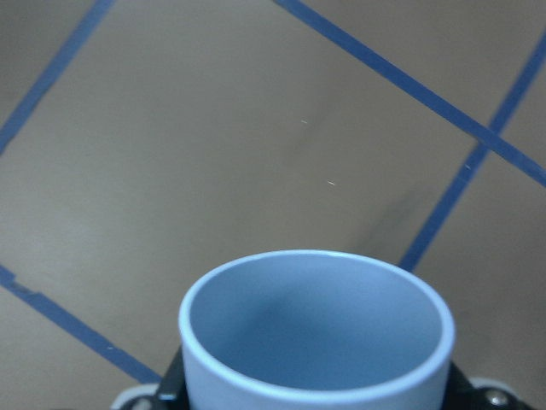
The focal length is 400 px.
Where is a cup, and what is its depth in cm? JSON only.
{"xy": [287, 329], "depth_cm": 15.6}
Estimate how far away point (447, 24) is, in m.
0.258
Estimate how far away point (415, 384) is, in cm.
10.2
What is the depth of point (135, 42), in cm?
24.6
